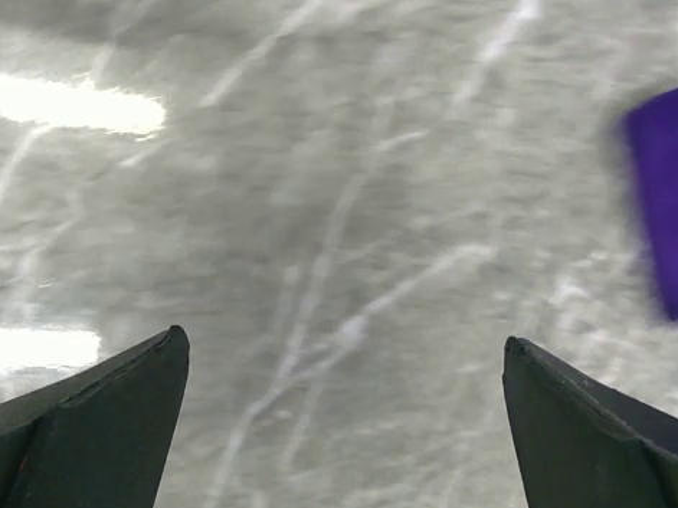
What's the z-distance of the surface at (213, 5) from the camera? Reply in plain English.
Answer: Its depth is about 25.1 cm.
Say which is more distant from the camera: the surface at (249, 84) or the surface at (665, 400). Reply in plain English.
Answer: The surface at (665, 400), I'd say.
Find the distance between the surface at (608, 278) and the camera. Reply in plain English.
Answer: Looks like 34.2 cm.
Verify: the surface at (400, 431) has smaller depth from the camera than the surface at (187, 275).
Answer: no
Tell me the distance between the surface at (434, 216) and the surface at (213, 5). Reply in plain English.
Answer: roughly 14.5 cm
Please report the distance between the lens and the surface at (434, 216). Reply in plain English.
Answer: About 29.9 cm.
